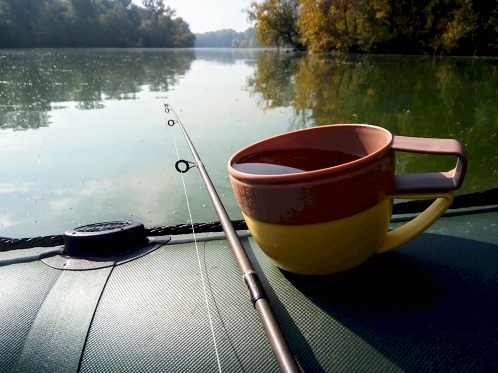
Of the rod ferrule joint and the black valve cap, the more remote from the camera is the black valve cap.
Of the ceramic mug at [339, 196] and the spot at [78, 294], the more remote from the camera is the spot at [78, 294].
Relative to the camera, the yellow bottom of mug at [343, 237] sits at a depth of 30 cm.
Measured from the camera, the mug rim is 28 cm away.
